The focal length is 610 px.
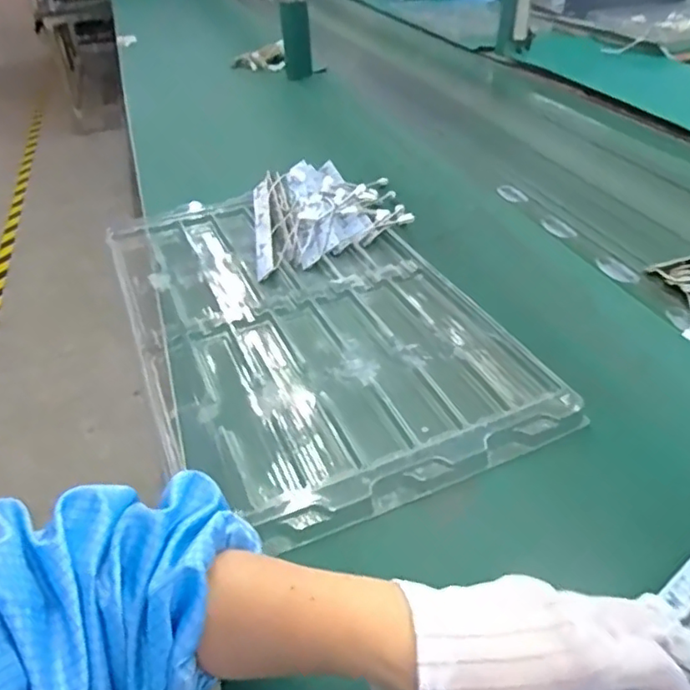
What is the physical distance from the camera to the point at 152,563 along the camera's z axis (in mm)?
288

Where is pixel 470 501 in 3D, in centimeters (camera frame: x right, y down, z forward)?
(10.2, 12.7, 49.0)

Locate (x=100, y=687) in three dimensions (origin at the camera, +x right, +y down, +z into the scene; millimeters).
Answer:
(-112, 157, 278)

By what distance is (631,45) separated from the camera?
139.4cm

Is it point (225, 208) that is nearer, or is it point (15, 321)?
point (225, 208)

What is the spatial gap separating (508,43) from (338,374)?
1124mm

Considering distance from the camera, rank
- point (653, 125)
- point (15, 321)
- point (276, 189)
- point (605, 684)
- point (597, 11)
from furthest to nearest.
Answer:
1. point (15, 321)
2. point (597, 11)
3. point (653, 125)
4. point (276, 189)
5. point (605, 684)

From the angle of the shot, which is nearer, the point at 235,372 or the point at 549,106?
the point at 235,372

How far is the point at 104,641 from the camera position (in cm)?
27.9

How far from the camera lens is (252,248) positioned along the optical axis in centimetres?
70.1

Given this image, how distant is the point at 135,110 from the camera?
1.908 metres

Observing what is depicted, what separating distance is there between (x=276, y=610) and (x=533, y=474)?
28.1 cm

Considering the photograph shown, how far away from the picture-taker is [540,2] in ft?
5.508

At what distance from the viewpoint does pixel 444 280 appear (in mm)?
631

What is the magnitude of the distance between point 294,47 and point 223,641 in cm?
125.3

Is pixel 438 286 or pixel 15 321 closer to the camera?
pixel 438 286

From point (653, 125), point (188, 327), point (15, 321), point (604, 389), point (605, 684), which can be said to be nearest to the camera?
point (605, 684)

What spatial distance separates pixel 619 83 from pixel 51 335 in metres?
1.561

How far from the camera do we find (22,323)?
1.780 meters

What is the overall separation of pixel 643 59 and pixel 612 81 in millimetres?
153

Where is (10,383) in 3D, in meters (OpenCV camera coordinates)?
(-0.892, 0.101, 1.615)

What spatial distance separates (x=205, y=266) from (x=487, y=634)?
1.707 ft

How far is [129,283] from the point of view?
673mm
